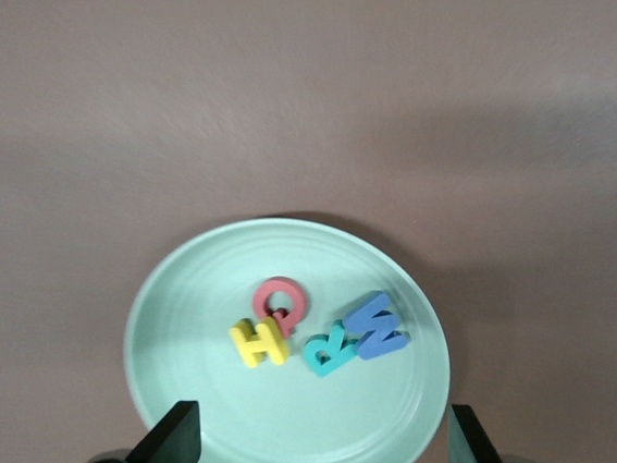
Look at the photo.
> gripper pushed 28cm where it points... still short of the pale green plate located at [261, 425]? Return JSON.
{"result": false}
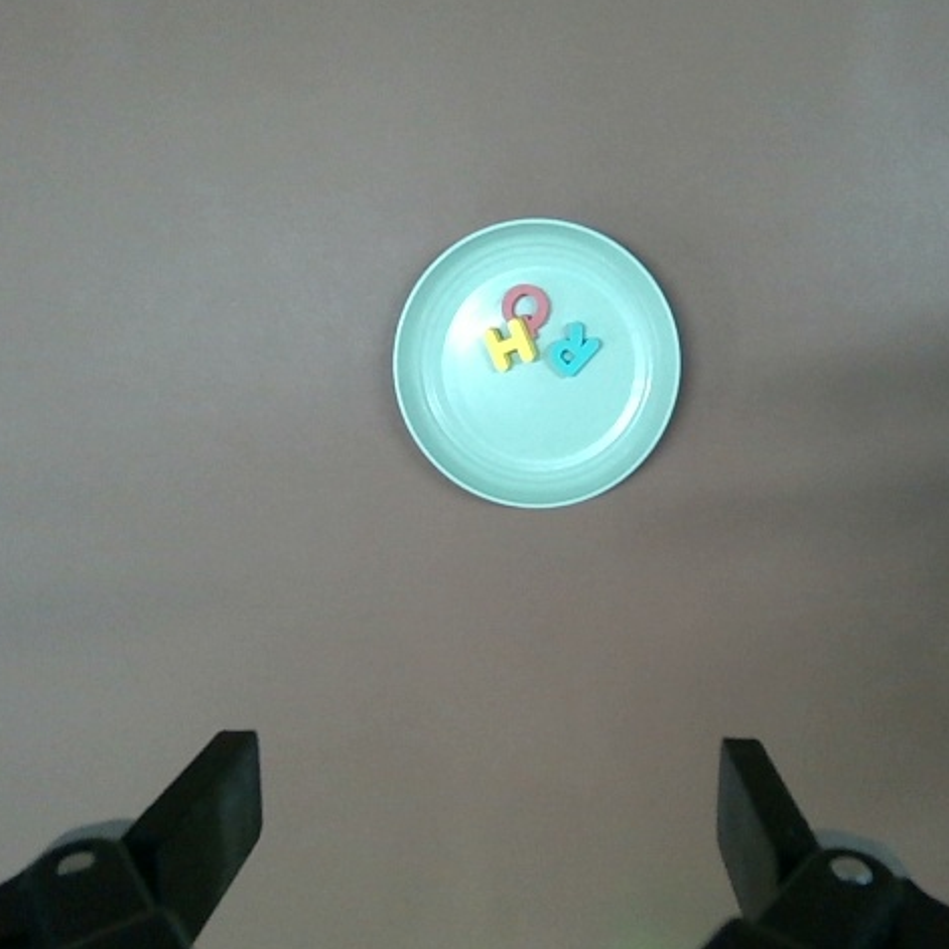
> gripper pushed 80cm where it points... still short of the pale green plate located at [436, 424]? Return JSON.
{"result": false}
